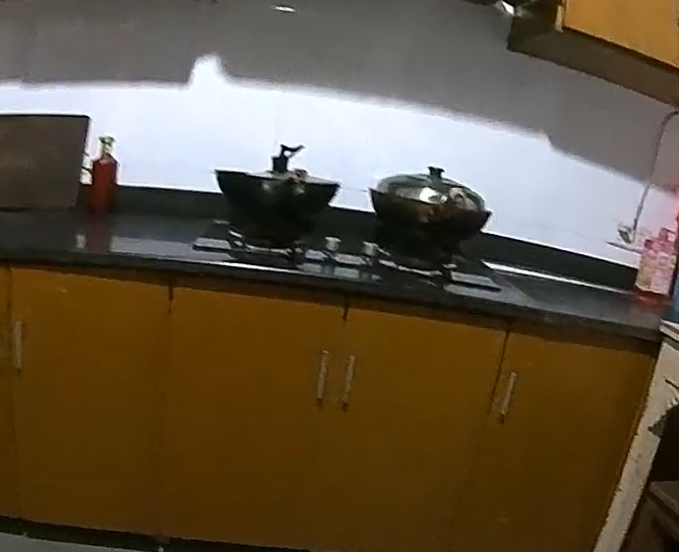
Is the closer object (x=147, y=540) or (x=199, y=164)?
(x=147, y=540)

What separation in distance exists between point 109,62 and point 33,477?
1207mm

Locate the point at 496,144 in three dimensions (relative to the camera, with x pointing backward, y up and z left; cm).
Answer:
(-188.6, 42.4, -47.9)

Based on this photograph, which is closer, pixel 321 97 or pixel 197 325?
pixel 197 325

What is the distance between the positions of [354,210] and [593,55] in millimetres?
862

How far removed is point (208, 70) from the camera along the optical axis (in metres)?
1.78

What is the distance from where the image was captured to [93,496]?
1.39 meters

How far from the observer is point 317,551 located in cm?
147.4

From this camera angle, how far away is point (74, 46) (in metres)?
1.72

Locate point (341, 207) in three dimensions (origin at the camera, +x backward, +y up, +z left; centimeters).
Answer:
(-186.7, 20.6, -0.4)

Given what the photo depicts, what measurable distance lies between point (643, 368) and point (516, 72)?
0.99 meters

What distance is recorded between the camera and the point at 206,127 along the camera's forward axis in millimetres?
1801

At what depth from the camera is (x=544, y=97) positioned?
1.87m

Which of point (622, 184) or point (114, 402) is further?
point (622, 184)

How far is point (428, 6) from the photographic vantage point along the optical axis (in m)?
1.80

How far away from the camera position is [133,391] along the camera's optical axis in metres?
1.34

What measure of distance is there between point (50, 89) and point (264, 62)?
2.153ft

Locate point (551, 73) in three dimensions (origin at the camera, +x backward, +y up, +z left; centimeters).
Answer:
(-186.4, 67.9, -66.0)

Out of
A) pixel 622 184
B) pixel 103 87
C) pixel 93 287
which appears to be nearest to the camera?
pixel 93 287

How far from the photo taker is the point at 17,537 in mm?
1374

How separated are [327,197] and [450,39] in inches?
28.26

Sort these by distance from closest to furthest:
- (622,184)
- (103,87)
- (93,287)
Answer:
(93,287)
(103,87)
(622,184)

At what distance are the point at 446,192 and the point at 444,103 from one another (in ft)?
1.51
